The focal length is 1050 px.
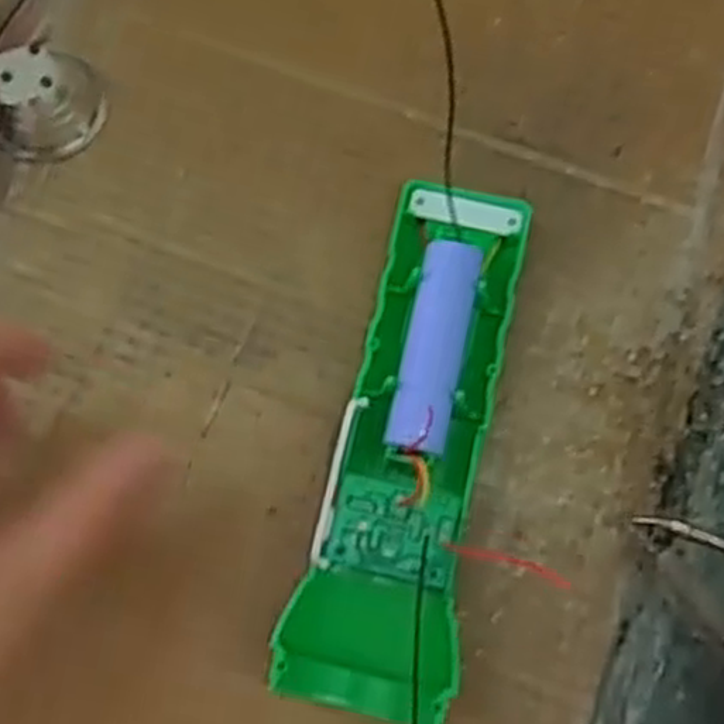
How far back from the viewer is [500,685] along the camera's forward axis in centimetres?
32.3

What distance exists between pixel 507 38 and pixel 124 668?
0.796ft

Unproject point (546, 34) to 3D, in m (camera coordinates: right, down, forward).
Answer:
(0.064, -0.114, 0.359)

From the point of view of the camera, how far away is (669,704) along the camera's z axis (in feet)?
1.073

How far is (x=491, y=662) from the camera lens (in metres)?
0.325

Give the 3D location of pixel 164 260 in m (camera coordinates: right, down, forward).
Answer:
(-0.067, -0.035, 0.352)

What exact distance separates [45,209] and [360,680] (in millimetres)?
186

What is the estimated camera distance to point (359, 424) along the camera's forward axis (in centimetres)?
32.2

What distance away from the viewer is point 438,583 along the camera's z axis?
304 mm

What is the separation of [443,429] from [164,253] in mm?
114

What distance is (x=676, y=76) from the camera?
0.352 metres

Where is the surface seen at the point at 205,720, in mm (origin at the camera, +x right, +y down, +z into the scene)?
(-48, 108, 330)

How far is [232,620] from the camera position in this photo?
33.7cm

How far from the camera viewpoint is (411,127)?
358mm

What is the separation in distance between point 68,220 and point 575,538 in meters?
0.196

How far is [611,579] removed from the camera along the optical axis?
1.079 feet

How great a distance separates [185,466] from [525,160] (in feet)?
0.498

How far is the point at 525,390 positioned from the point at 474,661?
8.4cm
